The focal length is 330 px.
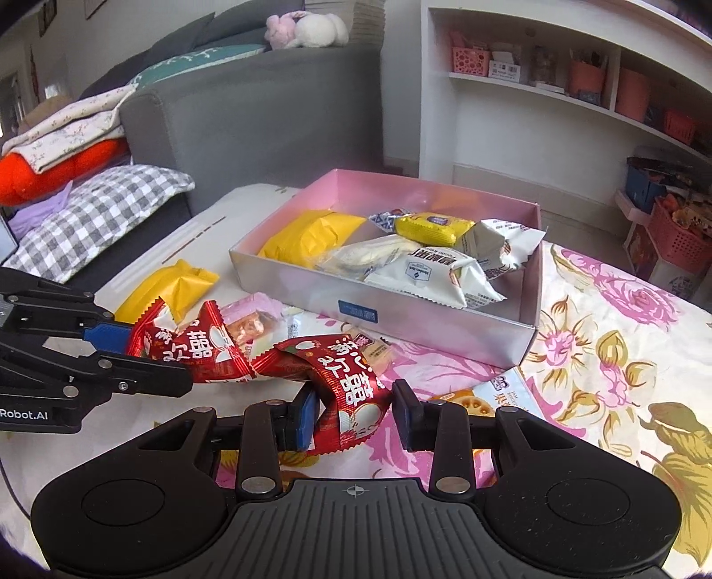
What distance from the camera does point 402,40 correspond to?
816 mm

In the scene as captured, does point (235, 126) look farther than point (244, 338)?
Yes

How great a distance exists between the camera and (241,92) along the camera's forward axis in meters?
0.492

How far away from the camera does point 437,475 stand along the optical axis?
0.061 m

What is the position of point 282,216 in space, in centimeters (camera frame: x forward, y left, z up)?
(32.2, 7.5, 9.3)

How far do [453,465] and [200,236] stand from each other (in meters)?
0.395

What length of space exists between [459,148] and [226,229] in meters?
0.969

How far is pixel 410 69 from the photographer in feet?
2.888

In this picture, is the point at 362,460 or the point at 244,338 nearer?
the point at 362,460

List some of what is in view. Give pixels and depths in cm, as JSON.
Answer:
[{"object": "grey sofa", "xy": [248, 111], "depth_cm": 52.8}, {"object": "orange-white packet", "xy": [499, 392], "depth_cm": 19.0}]

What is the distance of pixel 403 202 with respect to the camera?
0.377 m

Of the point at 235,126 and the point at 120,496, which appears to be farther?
the point at 235,126

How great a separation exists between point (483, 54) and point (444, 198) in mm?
696

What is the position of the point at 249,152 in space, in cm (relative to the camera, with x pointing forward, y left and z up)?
(57.8, 21.0, 30.5)

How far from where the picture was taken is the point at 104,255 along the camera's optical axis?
357 mm

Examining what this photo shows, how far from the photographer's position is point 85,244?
12.64 inches

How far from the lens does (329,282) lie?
0.237 m

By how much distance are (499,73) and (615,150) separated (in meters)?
0.469
